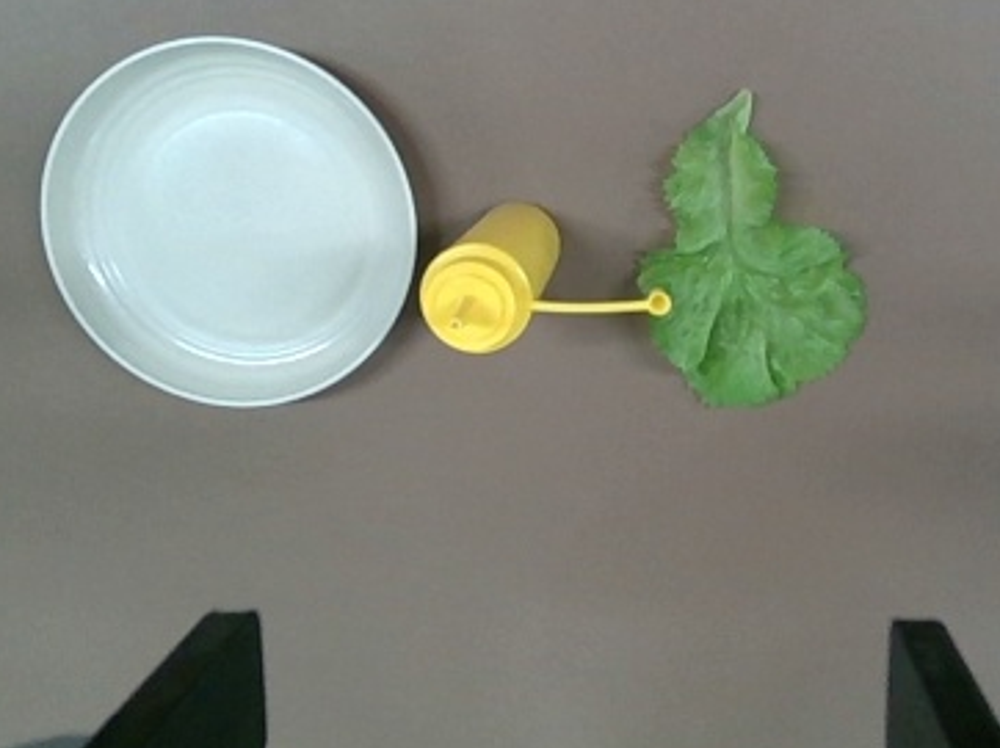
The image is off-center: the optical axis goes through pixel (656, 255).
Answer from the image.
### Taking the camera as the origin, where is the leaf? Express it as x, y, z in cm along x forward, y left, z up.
(58.1, -6.1, -2.1)

